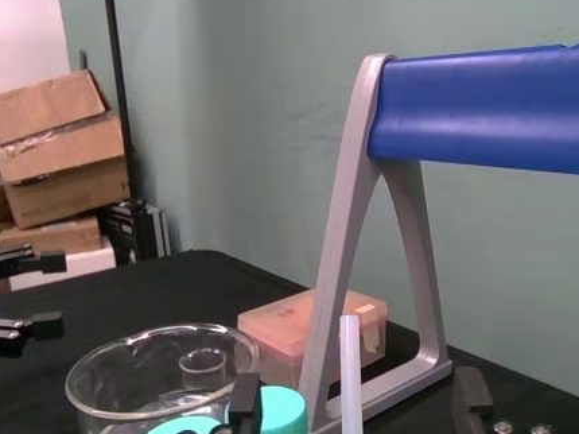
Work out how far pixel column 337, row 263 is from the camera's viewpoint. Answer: Around 14.6 inches
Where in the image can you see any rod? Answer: column 350, row 399
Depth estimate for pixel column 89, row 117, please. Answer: Around 72.1 inches
